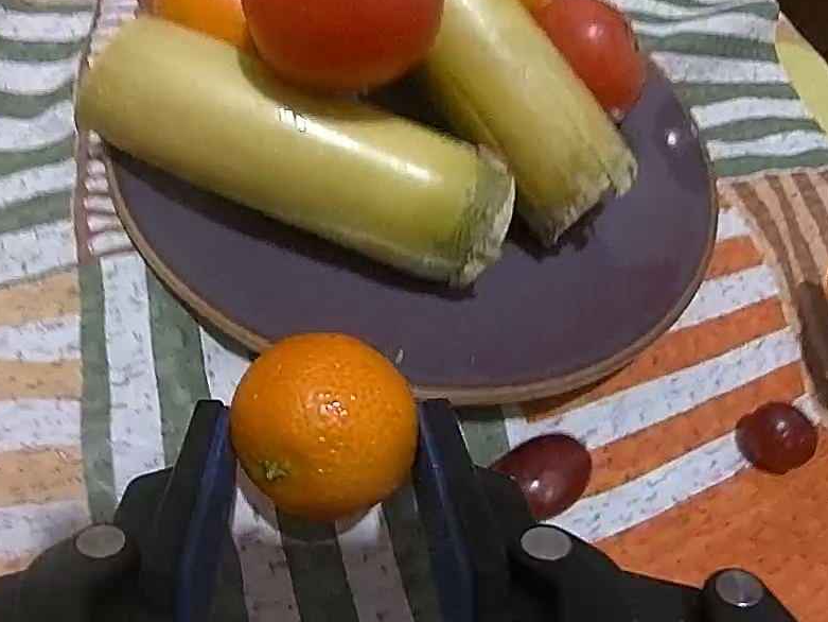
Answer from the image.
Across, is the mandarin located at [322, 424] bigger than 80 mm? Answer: No
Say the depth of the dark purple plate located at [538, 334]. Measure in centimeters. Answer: 16.1 cm
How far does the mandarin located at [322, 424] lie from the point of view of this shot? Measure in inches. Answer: 4.1 in
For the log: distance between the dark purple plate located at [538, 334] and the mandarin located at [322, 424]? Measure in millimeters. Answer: 79 mm
